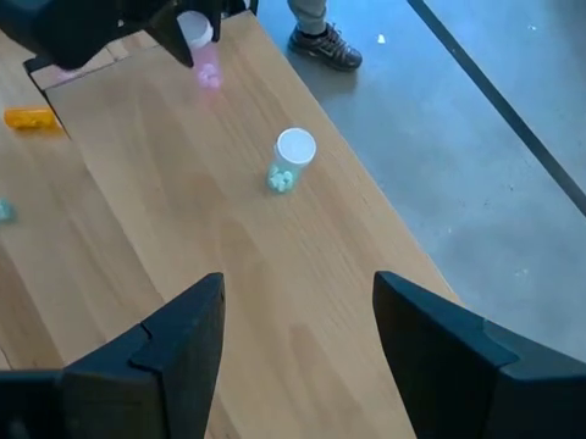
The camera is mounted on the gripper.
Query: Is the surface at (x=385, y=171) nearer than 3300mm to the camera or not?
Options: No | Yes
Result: Yes
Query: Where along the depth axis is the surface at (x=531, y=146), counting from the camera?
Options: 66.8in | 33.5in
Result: 66.8in
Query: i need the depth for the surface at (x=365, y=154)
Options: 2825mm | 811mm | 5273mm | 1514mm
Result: 1514mm
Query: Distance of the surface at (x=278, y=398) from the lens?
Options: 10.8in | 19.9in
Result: 10.8in
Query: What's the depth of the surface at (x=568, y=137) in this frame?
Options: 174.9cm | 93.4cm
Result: 174.9cm
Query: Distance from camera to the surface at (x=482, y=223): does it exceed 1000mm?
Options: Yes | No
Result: Yes
